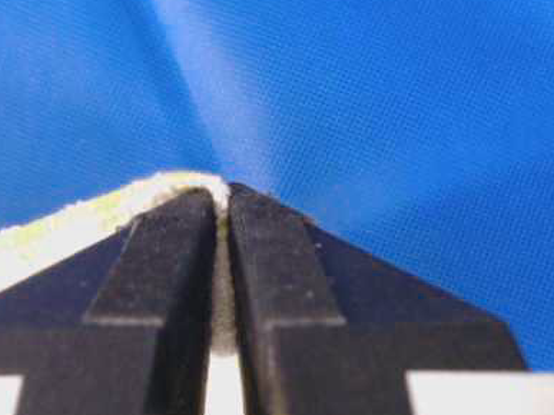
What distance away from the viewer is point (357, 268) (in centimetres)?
10.5

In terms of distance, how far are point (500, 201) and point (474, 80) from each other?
0.035 meters

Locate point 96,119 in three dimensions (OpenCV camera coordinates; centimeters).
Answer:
(-4.9, -2.4, 25.1)

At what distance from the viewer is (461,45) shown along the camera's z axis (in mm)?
264

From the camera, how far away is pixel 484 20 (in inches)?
10.46

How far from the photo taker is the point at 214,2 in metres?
0.259

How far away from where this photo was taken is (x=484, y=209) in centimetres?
25.5

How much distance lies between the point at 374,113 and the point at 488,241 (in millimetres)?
46

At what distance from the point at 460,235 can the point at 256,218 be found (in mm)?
134

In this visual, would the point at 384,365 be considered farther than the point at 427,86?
No

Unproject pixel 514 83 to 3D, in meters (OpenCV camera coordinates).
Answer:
(0.066, -0.035, 0.263)

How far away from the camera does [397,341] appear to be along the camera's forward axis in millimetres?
83

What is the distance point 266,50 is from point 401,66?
0.124ft

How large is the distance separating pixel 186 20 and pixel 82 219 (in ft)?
0.317

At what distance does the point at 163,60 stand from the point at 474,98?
0.285 feet

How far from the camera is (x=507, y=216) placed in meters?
0.255

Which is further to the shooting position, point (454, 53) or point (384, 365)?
point (454, 53)

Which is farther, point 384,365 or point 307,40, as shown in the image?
point 307,40

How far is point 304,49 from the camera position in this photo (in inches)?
10.21

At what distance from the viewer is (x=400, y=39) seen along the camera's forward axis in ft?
0.861

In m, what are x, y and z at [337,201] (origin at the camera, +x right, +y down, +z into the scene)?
(0.016, -0.002, 0.252)
